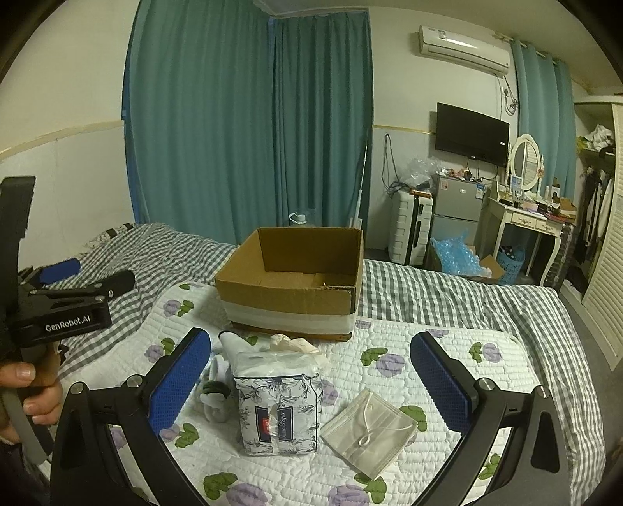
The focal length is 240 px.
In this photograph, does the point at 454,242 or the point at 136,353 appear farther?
the point at 454,242

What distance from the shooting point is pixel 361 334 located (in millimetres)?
384

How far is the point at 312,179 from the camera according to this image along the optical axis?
2.204 m

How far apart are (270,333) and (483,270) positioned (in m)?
1.446

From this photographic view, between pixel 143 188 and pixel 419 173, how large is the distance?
180.9 cm

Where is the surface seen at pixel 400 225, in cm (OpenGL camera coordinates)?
(66.2, 26.5, -168.6)

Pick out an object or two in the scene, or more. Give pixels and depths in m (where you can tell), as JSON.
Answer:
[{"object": "crumpled white glove", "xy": [294, 345], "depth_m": 0.310}, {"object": "small fridge", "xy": [460, 206], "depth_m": 1.510}, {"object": "dressing table", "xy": [526, 218]}, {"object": "face mask", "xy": [368, 426], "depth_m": 0.218}, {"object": "white plush toy", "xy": [214, 389], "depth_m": 0.256}, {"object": "floral-wrapped tissue pack", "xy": [277, 409], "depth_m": 0.192}]

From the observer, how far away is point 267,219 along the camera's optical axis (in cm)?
222.4

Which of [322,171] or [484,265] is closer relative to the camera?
[484,265]

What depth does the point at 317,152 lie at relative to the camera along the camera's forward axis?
6.781 feet

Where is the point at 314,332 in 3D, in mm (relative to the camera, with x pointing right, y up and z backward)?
(5, -110, -358)

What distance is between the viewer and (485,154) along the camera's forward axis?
1.511 meters

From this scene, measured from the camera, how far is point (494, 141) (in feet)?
4.666

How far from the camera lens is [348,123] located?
6.185 feet

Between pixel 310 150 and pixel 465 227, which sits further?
pixel 310 150

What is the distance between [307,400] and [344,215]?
7.201 ft

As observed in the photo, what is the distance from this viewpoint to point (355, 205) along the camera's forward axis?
83.88 inches

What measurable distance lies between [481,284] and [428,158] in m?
1.658
